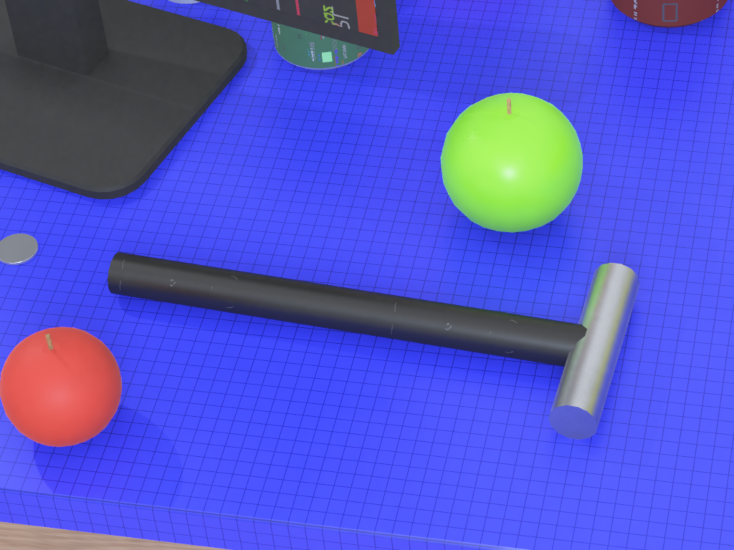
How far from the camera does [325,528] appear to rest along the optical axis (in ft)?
3.86

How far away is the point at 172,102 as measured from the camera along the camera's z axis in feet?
4.65

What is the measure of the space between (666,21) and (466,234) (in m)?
0.22

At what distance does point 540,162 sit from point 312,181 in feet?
0.54

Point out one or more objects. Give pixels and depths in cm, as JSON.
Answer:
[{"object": "coin", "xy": [18, 248], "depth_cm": 134.4}]

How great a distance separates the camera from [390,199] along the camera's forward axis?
1353 mm

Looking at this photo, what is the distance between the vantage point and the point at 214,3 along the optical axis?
1323mm

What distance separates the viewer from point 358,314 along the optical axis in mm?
1256

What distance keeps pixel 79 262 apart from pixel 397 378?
0.22 meters

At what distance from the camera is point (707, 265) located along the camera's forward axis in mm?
1292

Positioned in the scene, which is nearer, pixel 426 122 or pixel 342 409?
pixel 342 409

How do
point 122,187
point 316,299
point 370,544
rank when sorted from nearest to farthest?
1. point 370,544
2. point 316,299
3. point 122,187

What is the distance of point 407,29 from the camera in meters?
1.47

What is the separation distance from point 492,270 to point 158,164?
0.748 ft

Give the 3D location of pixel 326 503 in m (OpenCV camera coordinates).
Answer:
(-0.021, 0.121, 1.188)

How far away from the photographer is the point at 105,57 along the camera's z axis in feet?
4.77

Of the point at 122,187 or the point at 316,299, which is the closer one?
the point at 316,299

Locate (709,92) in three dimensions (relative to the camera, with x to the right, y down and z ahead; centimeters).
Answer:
(21.3, -11.4, 139.9)
